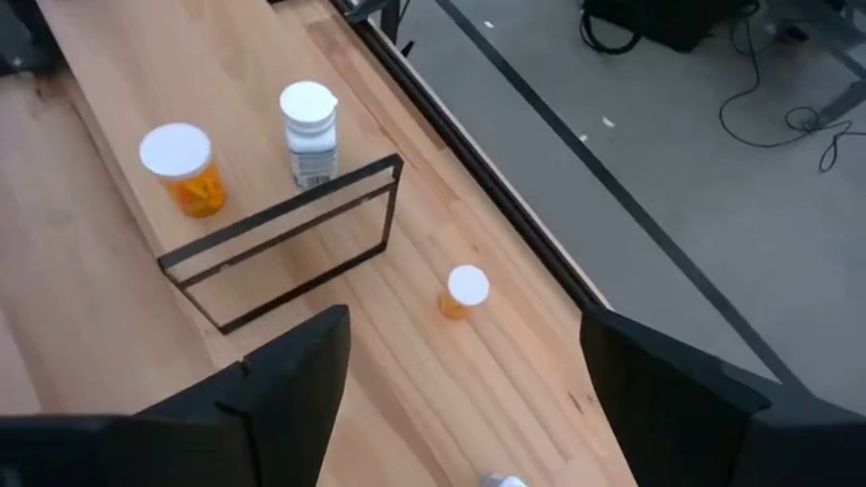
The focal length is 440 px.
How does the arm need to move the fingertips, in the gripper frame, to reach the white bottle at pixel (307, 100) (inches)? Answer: Roughly 4.0 inches to the left, 1.7 inches up and 9.6 inches forward.
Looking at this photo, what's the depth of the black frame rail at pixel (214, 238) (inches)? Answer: Estimated at 12.5 inches.
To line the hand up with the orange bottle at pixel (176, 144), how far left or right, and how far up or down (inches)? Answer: 7.4 inches to the left and 0.6 inches up in the gripper frame.
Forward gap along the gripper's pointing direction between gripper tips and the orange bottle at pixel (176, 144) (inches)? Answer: Estimated 8.5 inches.
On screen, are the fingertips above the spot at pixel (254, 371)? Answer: Yes.
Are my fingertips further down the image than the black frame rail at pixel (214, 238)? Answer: Yes.
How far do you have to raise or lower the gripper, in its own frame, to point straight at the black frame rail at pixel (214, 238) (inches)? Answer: The up/down offset of the black frame rail at pixel (214, 238) from the tool axis, in the end effector's frame, is 2.0 inches down.
